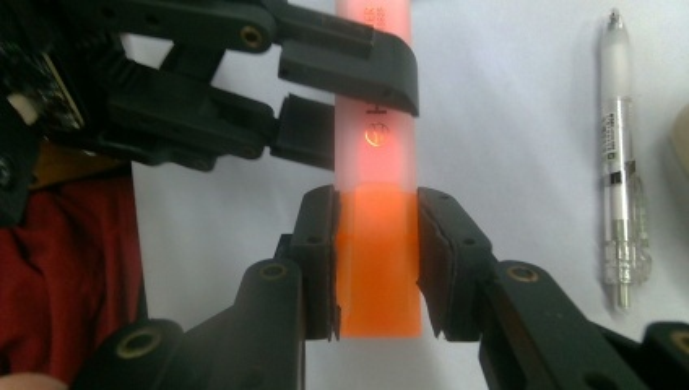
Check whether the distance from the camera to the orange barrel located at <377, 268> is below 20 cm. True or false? true
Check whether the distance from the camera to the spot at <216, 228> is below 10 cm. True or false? false
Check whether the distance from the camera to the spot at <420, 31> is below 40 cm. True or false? true
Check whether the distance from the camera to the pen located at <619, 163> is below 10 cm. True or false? false
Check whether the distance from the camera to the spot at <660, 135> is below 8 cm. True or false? false
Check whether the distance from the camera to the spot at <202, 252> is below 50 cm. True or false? true
